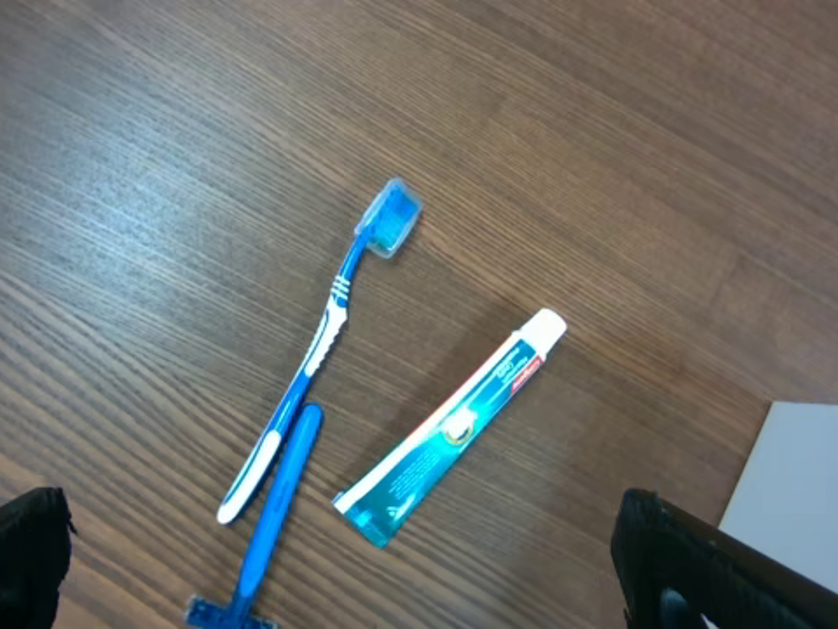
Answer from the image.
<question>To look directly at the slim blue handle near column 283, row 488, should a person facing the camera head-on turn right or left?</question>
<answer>right</answer>
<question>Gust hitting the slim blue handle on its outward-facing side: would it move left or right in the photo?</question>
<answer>right</answer>
